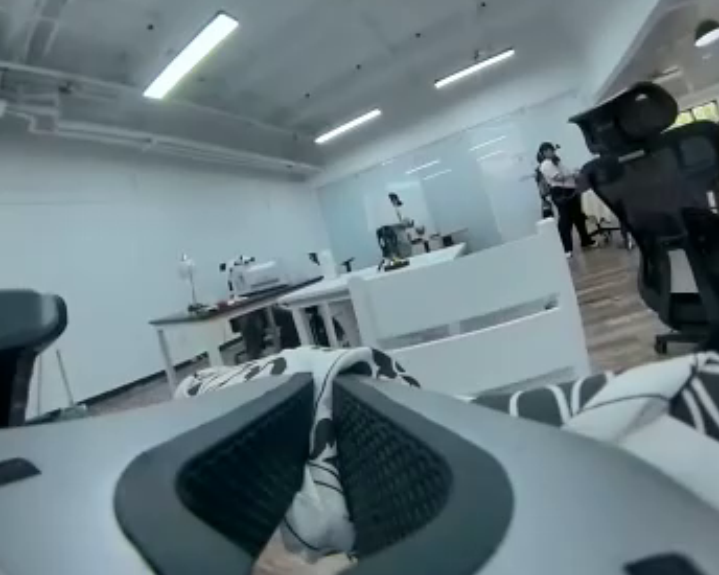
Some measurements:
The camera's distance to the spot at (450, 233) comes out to 5.4 m.
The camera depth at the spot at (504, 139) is 4.7 m.
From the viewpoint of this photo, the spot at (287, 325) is 3.3 m away.
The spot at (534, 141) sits 4.5 m from the camera.
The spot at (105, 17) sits 1.7 m from the camera.
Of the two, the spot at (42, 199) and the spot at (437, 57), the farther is the spot at (437, 57).
